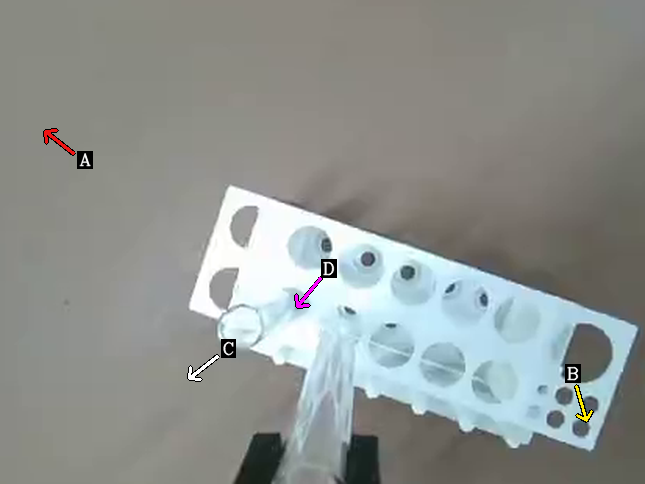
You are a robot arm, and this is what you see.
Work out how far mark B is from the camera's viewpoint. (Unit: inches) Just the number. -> 11.7
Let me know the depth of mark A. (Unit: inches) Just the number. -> 16.8
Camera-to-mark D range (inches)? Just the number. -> 12.3
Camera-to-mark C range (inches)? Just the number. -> 16.5
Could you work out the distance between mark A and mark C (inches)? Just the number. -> 7.7
